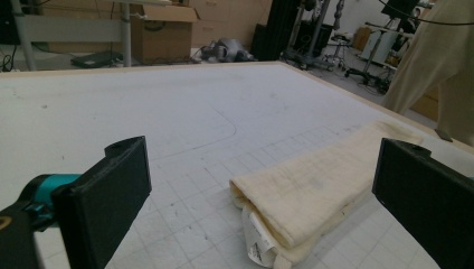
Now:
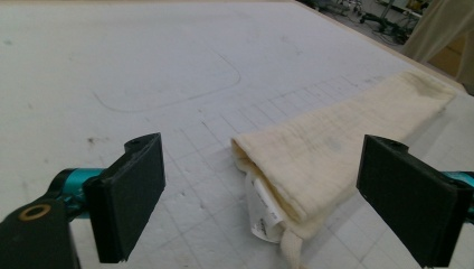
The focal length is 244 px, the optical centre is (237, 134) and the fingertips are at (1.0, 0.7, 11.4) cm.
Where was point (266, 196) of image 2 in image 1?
[260, 227]
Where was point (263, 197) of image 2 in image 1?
[257, 228]
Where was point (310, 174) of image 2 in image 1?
[296, 208]
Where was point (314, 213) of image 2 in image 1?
[301, 240]
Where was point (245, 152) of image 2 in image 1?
[241, 191]
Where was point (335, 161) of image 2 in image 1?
[318, 198]
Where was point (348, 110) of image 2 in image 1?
[329, 154]
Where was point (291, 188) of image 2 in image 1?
[280, 219]
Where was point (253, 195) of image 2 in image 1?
[248, 226]
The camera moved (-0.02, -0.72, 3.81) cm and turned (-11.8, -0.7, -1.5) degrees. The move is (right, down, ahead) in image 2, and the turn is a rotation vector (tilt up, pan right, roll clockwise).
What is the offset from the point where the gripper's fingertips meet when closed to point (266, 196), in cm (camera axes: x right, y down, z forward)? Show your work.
Match in image 1: (260, 227)
Lens distortion: small
Without the rotation = (260, 227) rotated by (11.8, 0.7, 1.5) degrees = (260, 174)
Shift in y = 174 - 196 = -22 px
Pixels from centre = 174 - 134 = 40 px
Depth = (focal length × move down - pixels from centre × move ahead) / shift = (244 × (-0.72) - 40 × 3.81) / (-22) = (-175.68 - 152.4) / (-22) = -328.08 / (-22) = 14.9 cm
Right of the camera = (x - centre x) × depth / focal length = (266 - 237) × 14.9 / 244 = 1.8 cm
Down from the camera = (y - centre y) × depth / focal length = (196 - 134) × 14.9 / 244 = 3.8 cm
From the fingertips = (right, down, depth) - fingertips = (1.8, 3.8, 14.9) - (1.0, 0.7, 11.4) = (0.8, 3.1, 3.5) cm
Would closing now pinch that exact spot? no
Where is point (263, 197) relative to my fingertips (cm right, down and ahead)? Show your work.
Match in image 1: (257, 228)
Lens distortion: small
Without the rotation = (257, 228) rotated by (11.8, 0.7, 1.5) degrees = (257, 174)
Shift in y = 174 - 197 = -23 px
Pixels from centre = 174 - 134 = 40 px
Depth = (focal length × move down - pixels from centre × move ahead) / shift = (244 × (-0.72) - 40 × 3.81) / (-23) = (-175.68 - 152.4) / (-23) = -328.08 / (-23) = 14.3 cm
Right of the camera = (x - centre x) × depth / focal length = (263 - 237) × 14.3 / 244 = 1.5 cm
Down from the camera = (y - centre y) × depth / focal length = (197 - 134) × 14.3 / 244 = 3.7 cm
From the fingertips = (right, down, depth) - fingertips = (1.5, 3.7, 14.3) - (1.0, 0.7, 11.4) = (0.5, 3.0, 2.9) cm
Would closing now pinch that exact spot? no
